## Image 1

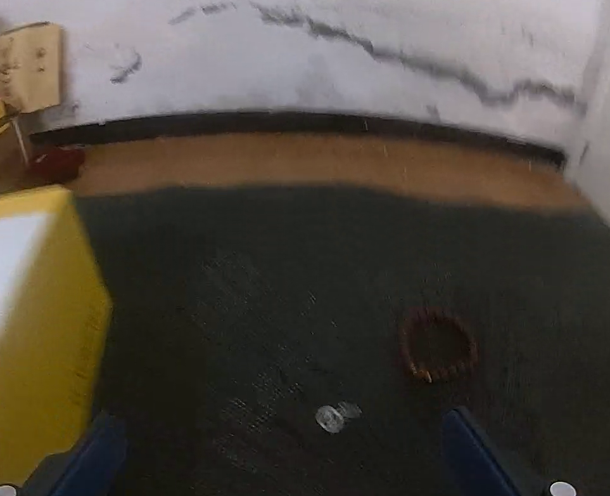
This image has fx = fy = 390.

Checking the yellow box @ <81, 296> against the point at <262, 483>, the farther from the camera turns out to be the yellow box @ <81, 296>.
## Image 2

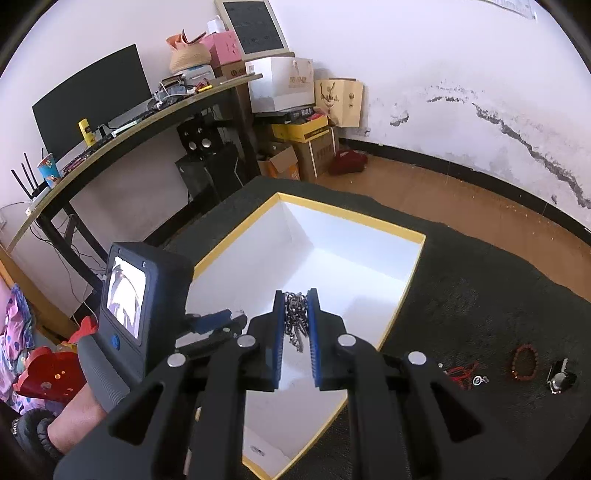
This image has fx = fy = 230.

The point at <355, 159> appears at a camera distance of 138.6 cm.
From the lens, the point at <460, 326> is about 24.6 cm away.
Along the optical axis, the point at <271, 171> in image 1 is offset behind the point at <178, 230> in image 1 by 96.2 cm.
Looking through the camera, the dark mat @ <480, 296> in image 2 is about 26.5 cm away.
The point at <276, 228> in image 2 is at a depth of 39.1 cm.
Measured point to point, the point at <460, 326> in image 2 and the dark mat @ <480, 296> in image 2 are 7.2 cm apart.
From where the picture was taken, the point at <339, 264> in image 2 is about 37.2 cm away.
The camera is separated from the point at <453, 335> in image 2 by 24.1 cm.
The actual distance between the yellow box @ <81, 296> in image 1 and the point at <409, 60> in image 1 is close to 148.0 cm.
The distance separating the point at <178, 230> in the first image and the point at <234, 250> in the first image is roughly 6.1 cm.
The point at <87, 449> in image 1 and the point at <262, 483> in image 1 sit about 14.3 cm from each other.
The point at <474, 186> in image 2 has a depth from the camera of 111.2 cm.
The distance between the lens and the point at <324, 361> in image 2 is 7.1 cm.
